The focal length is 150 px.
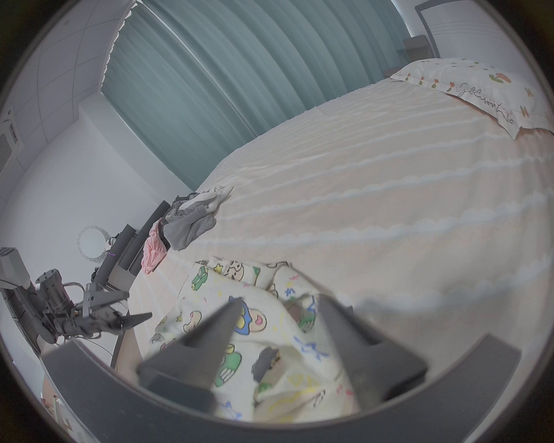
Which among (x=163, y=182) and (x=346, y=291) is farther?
(x=163, y=182)

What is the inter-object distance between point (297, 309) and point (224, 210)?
38.7 centimetres

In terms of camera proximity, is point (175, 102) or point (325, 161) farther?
point (175, 102)

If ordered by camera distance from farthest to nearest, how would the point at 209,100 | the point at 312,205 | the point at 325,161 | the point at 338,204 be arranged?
the point at 209,100
the point at 325,161
the point at 312,205
the point at 338,204

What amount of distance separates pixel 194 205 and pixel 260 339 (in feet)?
1.536

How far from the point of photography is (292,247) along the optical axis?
0.207 metres

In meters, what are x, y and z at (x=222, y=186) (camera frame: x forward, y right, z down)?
(0.648, -0.246, -0.162)

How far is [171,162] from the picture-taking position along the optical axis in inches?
75.67

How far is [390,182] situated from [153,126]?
2563mm

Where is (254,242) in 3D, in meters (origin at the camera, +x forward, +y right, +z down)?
(0.260, -0.040, 0.036)

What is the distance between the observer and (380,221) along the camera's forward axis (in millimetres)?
154

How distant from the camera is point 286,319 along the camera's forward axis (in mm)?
115

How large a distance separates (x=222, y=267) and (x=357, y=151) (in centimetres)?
33.9

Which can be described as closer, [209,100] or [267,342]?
[267,342]

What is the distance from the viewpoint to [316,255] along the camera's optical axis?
177 millimetres

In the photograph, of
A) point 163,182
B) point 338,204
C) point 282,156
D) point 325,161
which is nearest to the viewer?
point 338,204

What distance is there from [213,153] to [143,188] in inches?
50.67

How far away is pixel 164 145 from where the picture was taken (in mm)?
1683

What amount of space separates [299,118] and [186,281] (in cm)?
99.2

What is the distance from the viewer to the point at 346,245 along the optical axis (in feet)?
0.530

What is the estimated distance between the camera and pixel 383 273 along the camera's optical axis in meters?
0.121

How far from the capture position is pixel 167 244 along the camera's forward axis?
58.8 centimetres

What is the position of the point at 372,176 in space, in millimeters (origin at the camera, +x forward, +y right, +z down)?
(202, 149, -72)
